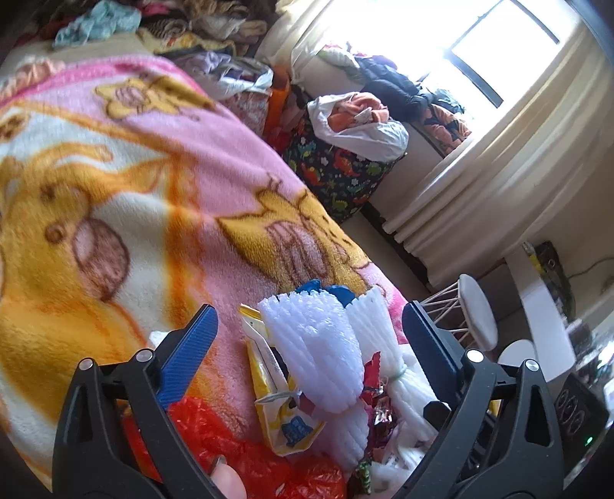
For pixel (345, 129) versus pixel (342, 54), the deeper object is pixel (342, 54).
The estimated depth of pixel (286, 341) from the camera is 10.8 cm.
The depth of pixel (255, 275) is 20.5 cm.
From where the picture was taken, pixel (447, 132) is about 106.5 cm away.
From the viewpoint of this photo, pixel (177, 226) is 17.9 cm away.
